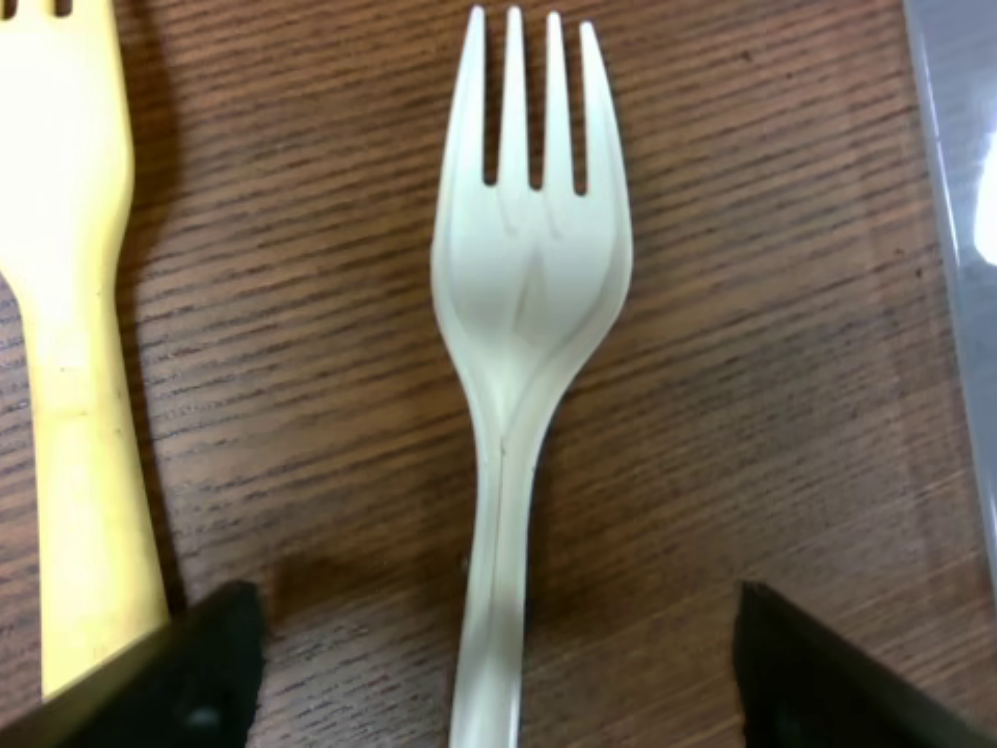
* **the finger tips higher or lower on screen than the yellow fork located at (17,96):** lower
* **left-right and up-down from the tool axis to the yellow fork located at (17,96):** left by 61 mm and up by 67 mm
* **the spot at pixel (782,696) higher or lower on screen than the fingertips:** lower
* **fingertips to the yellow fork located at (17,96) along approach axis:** 21 mm
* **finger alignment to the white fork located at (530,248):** right by 5 mm and up by 46 mm
